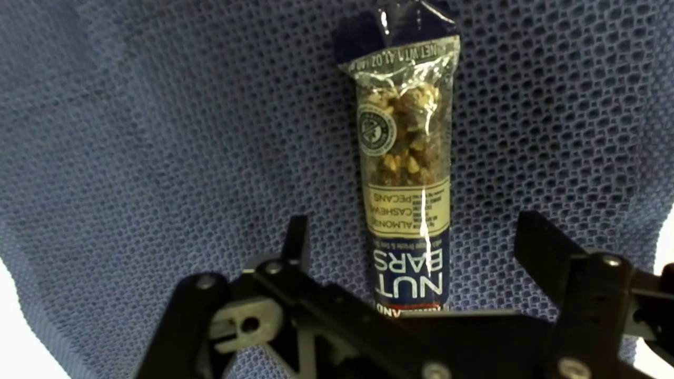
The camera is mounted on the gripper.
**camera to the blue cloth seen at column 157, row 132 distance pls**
Depth: 17.9 cm.

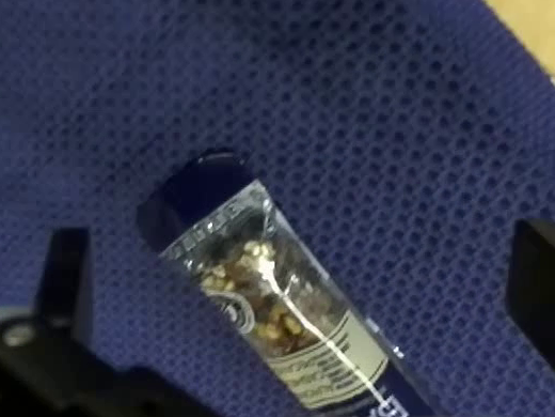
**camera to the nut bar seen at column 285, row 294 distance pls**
Depth: 24.7 cm.

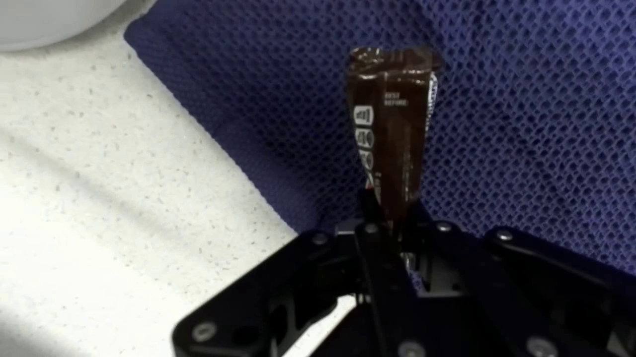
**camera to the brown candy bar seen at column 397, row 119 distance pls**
Depth: 12.8 cm.

